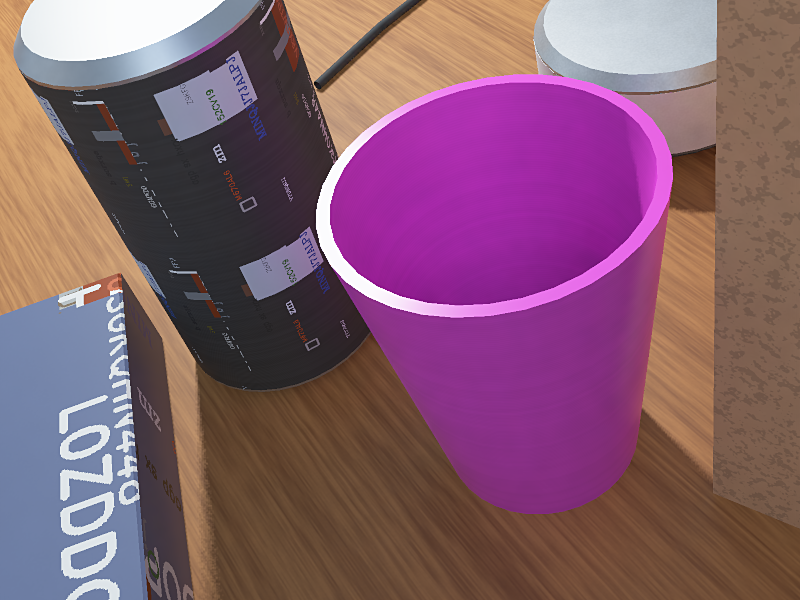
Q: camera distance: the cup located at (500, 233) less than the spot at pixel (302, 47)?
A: yes
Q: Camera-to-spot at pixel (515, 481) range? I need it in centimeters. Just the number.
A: 23.7
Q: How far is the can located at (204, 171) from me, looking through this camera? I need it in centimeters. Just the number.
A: 23.5
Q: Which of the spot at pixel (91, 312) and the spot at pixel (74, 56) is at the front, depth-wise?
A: spot at pixel (74, 56)
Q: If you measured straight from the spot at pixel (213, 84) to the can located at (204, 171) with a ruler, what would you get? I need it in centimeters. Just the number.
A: 2.3
